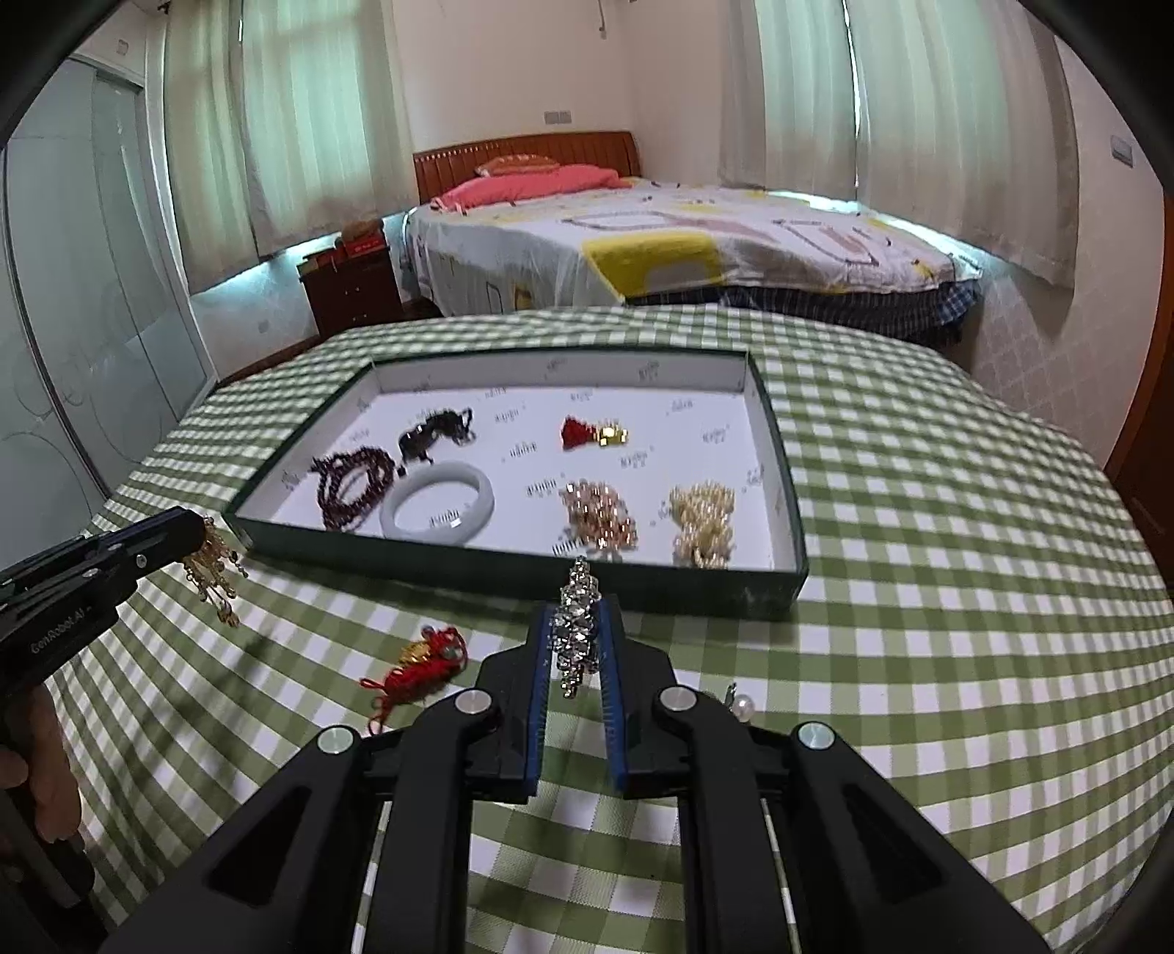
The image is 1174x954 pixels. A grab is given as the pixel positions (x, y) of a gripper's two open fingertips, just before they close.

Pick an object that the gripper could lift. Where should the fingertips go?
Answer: [[395, 446], [475, 443]]

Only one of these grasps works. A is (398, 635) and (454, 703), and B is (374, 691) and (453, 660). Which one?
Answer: A

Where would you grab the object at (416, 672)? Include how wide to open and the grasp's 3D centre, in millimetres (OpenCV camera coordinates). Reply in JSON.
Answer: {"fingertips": [[397, 629], [448, 713]], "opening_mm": 53, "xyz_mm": [-67, 72, 181]}

